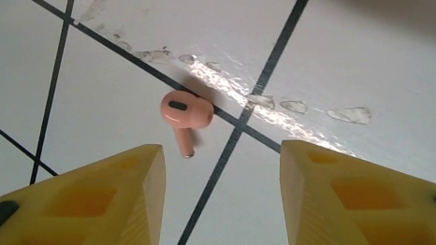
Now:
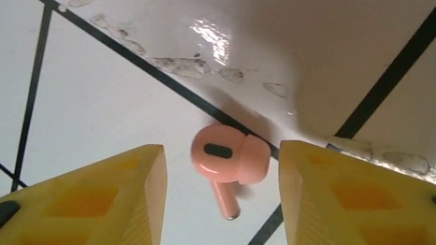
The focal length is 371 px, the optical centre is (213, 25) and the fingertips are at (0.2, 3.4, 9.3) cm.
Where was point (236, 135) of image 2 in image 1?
[190, 96]
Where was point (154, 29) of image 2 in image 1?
[137, 32]
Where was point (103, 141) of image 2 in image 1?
[103, 118]
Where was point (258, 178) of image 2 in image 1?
[204, 124]
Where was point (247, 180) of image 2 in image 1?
[196, 126]
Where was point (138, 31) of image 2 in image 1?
[126, 34]
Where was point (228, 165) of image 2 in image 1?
[184, 116]
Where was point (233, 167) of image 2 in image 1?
[187, 117]
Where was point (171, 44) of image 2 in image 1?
[148, 41]
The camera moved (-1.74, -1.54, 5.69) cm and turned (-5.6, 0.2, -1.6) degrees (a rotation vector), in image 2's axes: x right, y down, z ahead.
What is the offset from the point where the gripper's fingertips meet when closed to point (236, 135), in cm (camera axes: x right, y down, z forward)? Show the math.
Match in image 1: (190, 96)
Lens distortion: small
With the camera's turn undone = (190, 96) rotated by (5.6, -0.2, 1.6) degrees = (188, 58)
Shift in y = 58 - 135 = -77 px
Pixels from centre = 58 - 25 = 33 px
Depth = (focal length · move down - pixels from centre · move ahead) / shift = (371 · (-1.54) - 33 · 5.69) / (-77) = (-571.34 - 187.77) / (-77) = -759.11 / (-77) = 9.9 cm
Right of the camera = (x - centre x) · depth / focal length = (236 - 213) · 9.9 / 371 = 0.6 cm
Down from the camera = (y - centre y) · depth / focal length = (135 - 25) · 9.9 / 371 = 2.9 cm
Offset = (right, down, depth) - fingertips = (0.6, 2.9, 9.9) - (0.2, 3.4, 9.3) = (0.4, -0.5, 0.6) cm
Is that point where the fingertips would close? maybe
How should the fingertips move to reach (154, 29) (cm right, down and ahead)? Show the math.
Match in image 1: (137, 32)
Lens distortion: small
With the camera's turn undone = (137, 32) rotated by (5.6, -0.2, 1.6) degrees = (136, -6)
Shift in y = -6 - 29 = -35 px
Pixels from centre = -6 - 25 = -31 px
Depth = (focal length · move down - pixels from centre · move ahead) / shift = (371 · (-1.54) - (-31) · 5.69) / (-35) = (-571.34 - (-176.39)) / (-35) = -394.95 / (-35) = 11.3 cm
Right of the camera = (x - centre x) · depth / focal length = (154 - 213) · 11.3 / 371 = -1.8 cm
Down from the camera = (y - centre y) · depth / focal length = (29 - 25) · 11.3 / 371 = 0.1 cm
Offset = (right, down, depth) - fingertips = (-1.8, 0.1, 11.3) - (0.2, 3.4, 9.3) = (-2.0, -3.3, 2.0) cm
Is that point where the fingertips would close? no
